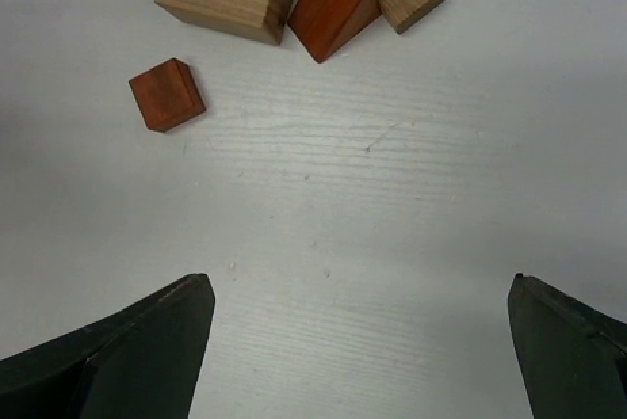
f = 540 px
How about the red-brown block @ (x=164, y=91), does it exceed 0.05 m across?

No

